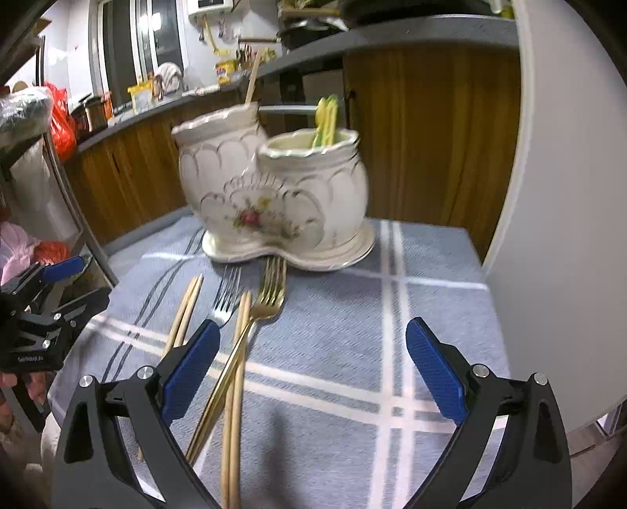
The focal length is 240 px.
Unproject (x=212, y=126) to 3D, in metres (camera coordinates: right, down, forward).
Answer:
(-0.075, -0.100, 0.155)

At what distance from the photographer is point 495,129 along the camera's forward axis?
0.739 feet

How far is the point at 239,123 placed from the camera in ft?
0.544

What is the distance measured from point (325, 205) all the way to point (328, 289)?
0.080 m

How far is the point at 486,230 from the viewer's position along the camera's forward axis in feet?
1.033

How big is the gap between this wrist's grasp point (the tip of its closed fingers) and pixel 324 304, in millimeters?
73

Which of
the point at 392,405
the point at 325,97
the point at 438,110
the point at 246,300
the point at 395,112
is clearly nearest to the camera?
the point at 392,405

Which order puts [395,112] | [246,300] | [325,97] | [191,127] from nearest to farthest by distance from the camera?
[191,127]
[246,300]
[395,112]
[325,97]

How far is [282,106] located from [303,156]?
28.24 inches

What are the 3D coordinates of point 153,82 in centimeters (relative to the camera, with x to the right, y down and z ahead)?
(-116.1, -128.8, 111.8)

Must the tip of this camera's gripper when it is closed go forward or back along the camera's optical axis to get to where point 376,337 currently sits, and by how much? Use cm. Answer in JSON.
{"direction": "forward", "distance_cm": 4.1}

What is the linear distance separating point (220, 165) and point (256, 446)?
0.204m

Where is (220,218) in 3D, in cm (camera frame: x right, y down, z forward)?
(-8.0, -3.4, 20.0)

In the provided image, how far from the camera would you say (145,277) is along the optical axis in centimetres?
25.0

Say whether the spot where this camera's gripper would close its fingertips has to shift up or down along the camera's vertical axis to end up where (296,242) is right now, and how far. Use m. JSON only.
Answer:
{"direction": "up", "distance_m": 0.049}

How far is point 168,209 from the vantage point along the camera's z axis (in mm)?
1363

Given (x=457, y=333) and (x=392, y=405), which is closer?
(x=392, y=405)

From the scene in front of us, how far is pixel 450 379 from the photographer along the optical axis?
0.065m

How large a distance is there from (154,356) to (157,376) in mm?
145

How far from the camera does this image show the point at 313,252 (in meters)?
0.207

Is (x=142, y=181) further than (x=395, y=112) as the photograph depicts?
Yes

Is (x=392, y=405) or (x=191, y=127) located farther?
(x=191, y=127)

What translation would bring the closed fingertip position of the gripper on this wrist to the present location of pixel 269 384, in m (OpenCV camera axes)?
(-0.030, 0.053, 0.021)

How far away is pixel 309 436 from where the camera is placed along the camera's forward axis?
119mm

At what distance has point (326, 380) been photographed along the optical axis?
0.149 m

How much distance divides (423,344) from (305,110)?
0.650 metres

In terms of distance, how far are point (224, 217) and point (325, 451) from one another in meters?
0.196
